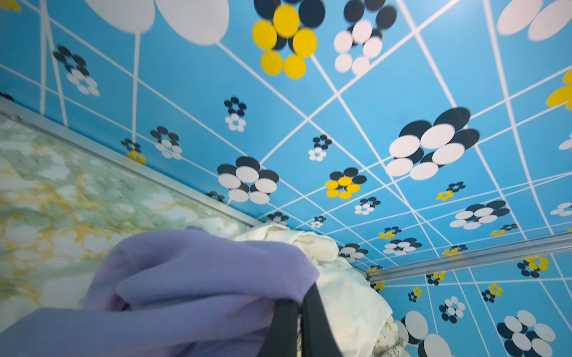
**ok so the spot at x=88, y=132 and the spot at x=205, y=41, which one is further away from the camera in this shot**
the spot at x=88, y=132

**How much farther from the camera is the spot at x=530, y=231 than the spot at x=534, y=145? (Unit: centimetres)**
20 centimetres

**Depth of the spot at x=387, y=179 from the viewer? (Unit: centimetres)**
47 centimetres

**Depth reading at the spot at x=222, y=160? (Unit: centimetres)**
46 centimetres

